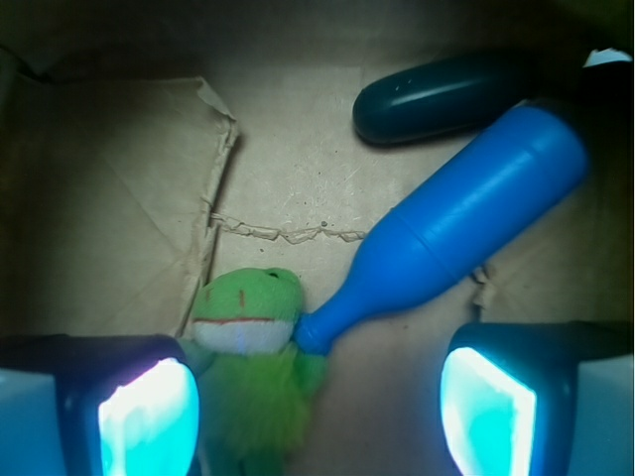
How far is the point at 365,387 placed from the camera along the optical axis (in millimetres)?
127

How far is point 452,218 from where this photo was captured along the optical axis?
98 millimetres

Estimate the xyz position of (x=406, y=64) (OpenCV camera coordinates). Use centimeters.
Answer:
(4.4, -7.4, 13.3)

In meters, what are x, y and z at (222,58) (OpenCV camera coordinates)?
(-0.034, -0.080, 0.138)

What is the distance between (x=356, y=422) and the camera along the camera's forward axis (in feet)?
0.413

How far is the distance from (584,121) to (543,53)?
0.033 meters

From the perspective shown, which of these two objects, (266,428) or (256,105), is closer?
(266,428)

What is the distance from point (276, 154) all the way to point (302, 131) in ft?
0.048

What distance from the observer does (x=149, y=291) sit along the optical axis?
13.3 centimetres

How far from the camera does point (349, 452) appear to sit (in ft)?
0.411

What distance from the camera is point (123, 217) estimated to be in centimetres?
13.7

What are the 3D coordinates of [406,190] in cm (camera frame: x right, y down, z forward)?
(4.2, -2.1, 13.2)

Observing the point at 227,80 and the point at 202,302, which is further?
the point at 227,80

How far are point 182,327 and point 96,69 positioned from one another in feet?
0.397

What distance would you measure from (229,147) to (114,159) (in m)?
0.053

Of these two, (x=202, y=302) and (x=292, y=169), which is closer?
(x=202, y=302)

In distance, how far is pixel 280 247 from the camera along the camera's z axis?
0.134m

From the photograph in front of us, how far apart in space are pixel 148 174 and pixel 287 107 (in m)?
0.065

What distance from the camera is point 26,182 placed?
0.139 metres

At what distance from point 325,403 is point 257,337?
50 millimetres

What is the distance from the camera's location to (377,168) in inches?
5.28
